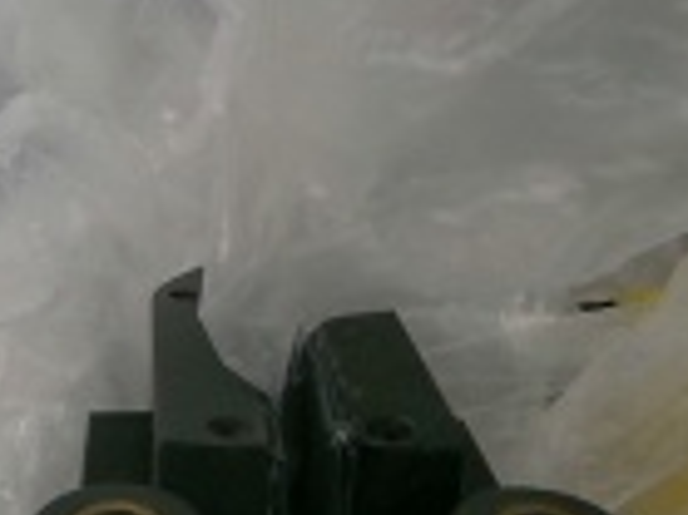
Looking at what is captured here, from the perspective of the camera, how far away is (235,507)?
7.9cm

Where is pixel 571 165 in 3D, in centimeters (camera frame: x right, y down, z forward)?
(2.2, -0.9, 11.3)

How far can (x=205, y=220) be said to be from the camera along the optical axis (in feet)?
0.357

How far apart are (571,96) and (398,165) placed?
0.064 ft

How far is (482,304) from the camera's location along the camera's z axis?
107 millimetres

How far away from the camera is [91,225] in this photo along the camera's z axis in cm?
11.3

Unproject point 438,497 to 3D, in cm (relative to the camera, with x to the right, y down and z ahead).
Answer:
(0.6, 1.7, 7.8)

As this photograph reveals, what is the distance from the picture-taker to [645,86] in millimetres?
116

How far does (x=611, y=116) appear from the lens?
11.5cm

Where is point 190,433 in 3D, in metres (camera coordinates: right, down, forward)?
(-0.012, 0.013, 0.079)

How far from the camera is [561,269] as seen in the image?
11.0 centimetres

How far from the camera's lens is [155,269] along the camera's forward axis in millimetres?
110

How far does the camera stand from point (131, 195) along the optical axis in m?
0.113
